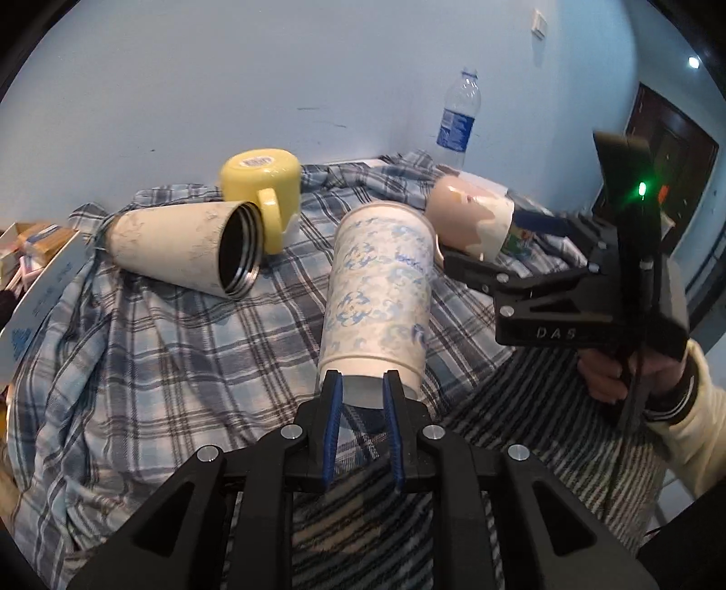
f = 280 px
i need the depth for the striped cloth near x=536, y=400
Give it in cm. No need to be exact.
It's 17 cm away.
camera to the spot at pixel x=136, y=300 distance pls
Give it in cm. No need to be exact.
Approximately 21 cm.
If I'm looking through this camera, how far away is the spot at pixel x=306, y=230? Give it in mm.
It's 314 mm away.
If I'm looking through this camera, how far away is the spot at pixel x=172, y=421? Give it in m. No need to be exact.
The camera is 0.15 m from the spot at pixel x=172, y=421.
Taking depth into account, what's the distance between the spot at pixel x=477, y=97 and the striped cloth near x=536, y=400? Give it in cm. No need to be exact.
It comes to 50 cm.
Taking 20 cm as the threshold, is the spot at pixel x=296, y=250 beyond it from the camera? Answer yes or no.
Yes
